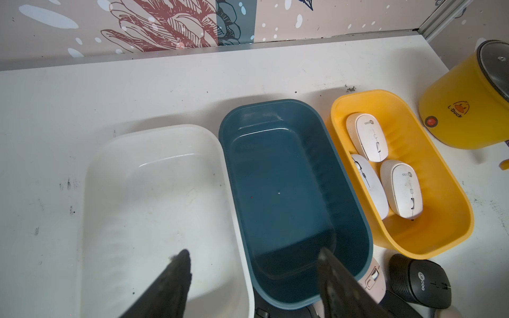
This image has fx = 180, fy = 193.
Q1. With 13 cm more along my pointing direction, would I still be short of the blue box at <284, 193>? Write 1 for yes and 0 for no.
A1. 1

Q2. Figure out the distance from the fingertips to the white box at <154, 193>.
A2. 22.5 cm

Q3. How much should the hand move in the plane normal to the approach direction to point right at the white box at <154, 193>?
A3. 14.7 cm left and 7.8 cm down

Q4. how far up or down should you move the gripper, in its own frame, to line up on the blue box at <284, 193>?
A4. 9.6 cm down

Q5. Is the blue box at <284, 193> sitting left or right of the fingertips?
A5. right

